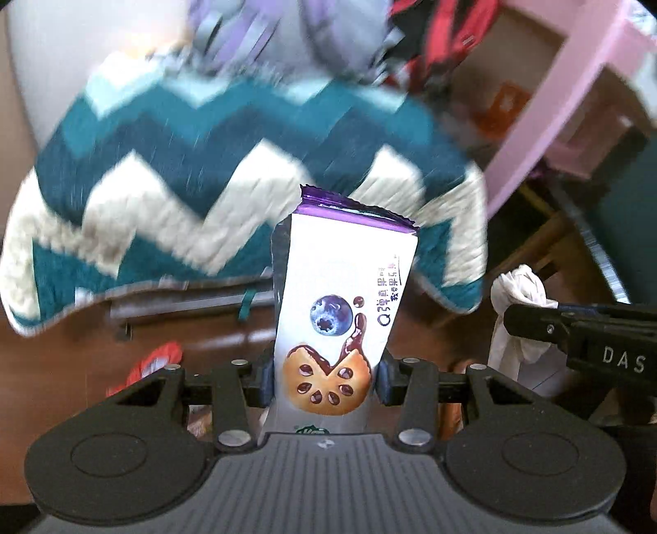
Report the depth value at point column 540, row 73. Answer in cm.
I'd say 57.3 cm.
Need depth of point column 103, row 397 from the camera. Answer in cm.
I'd say 42.7 cm.
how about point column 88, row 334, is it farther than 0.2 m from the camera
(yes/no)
Yes.
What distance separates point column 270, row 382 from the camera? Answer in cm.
Somewhere near 10.1 cm.
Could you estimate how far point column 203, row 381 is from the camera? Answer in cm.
Close to 8.7 cm.
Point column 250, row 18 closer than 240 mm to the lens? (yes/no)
No.
